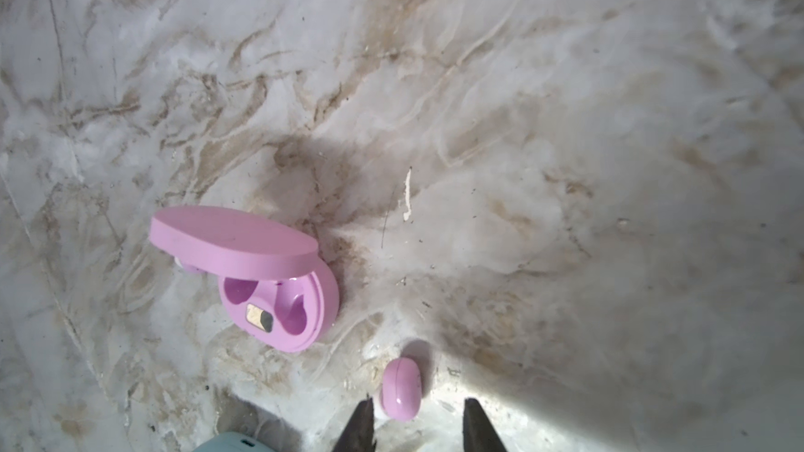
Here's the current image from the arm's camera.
(1) How far left or right of the fingertips is the pink charging case at column 286, row 319? Answer in a sentence.
Solution: The arm's lateral step to align the jaws with the pink charging case at column 286, row 319 is 5.3 centimetres to the left.
(2) find the forward offset of the pink charging case at column 286, row 319 from the fingertips along the gripper's axis
Answer in a sentence.
Solution: The approach-axis offset between the TCP and the pink charging case at column 286, row 319 is 4.0 centimetres.
(3) From the wrist camera's point of view, how high or low is the pink charging case at column 286, row 319 relative to the gripper's aim? Answer in a sentence.
Solution: Relative to where the jaws point in the wrist view, the pink charging case at column 286, row 319 is 0.2 centimetres up.
